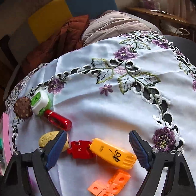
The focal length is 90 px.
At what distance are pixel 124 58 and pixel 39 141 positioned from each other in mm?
273

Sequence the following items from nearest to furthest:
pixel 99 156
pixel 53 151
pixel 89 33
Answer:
1. pixel 53 151
2. pixel 99 156
3. pixel 89 33

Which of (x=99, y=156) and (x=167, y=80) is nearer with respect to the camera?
(x=99, y=156)

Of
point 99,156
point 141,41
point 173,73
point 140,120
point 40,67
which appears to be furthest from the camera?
point 40,67

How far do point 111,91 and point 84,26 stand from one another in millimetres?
500

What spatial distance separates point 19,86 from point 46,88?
8.91 inches

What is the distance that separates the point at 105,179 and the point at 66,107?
0.537ft

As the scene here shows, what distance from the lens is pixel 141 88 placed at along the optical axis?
0.168 m

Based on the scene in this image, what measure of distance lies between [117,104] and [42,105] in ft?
0.504

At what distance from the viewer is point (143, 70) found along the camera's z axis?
18.5cm

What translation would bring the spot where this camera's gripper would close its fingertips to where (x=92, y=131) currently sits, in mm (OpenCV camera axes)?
(-10, 12, 30)

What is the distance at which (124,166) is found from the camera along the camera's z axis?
92mm

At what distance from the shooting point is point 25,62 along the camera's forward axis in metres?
0.545

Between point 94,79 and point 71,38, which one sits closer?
point 94,79

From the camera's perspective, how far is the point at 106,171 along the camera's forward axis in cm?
11.5

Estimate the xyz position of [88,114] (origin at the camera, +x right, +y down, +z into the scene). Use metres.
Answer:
(-0.019, 0.030, 0.173)

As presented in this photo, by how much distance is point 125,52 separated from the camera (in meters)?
0.226

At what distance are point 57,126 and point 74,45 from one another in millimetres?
443

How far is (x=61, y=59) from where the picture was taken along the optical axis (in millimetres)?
290

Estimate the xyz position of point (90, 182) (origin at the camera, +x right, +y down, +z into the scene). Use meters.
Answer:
(-0.013, 0.143, 0.108)

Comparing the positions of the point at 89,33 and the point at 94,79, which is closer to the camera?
the point at 94,79

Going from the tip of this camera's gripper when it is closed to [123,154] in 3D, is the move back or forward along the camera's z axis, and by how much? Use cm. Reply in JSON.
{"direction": "back", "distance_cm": 2.6}

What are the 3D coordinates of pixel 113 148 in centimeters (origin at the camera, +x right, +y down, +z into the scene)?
(2.0, 6.6, 10.8)

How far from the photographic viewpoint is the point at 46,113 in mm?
175

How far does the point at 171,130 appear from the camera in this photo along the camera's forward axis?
0.370 ft

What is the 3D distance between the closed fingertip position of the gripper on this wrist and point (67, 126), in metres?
0.064

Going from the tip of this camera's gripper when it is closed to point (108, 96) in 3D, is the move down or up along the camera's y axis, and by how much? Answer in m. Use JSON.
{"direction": "up", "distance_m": 0.051}
